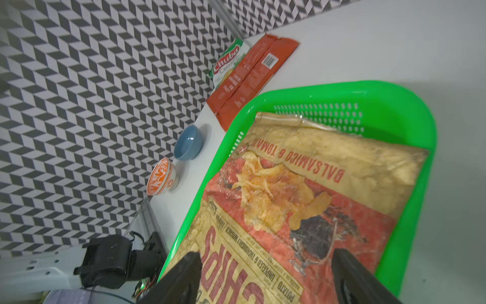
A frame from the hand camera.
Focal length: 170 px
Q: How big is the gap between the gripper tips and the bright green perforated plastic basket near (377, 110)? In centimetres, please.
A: 19 centimeters
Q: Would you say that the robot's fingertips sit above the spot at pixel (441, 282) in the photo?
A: yes
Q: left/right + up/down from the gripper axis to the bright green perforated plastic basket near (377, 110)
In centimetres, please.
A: 13 centimeters right, 5 centimeters up
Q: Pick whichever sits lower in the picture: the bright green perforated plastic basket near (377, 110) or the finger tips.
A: the finger tips
